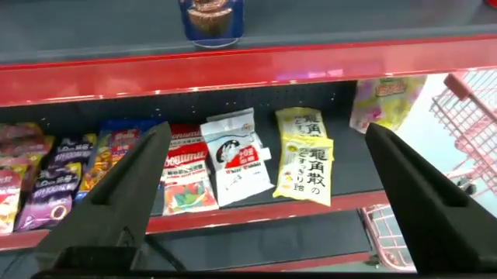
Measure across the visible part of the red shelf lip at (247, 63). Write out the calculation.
Real span ≈ 3.8 cm
Edges: (246, 49), (249, 86)
Span in the image = √((249 - 246)² + (86 - 49)²) = 37 px
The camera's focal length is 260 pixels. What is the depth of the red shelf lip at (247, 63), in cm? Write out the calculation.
Distance from the camera = focal length × real span / span in the image = 260 × 3.8 / 37 = 26.7 cm
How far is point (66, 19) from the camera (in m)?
0.312
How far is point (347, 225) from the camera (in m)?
0.960
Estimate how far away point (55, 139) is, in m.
0.711
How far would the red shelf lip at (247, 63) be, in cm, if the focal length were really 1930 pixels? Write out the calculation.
Distance from the camera = focal length × real span / span in the image = 1930 × 3.8 / 37 = 198.2 cm
